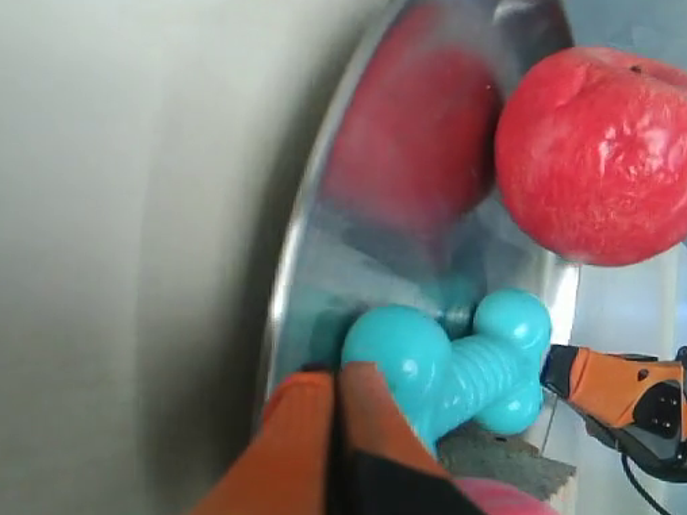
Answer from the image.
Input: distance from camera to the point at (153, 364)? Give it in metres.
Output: 0.150 m.
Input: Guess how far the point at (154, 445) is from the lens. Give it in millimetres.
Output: 151 mm.
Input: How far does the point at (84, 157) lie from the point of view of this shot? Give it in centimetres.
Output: 13.2 cm.
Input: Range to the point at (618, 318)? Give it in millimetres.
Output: 637 mm.
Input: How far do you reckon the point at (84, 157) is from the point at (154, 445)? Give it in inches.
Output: 2.6 in.
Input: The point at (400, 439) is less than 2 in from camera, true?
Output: No.
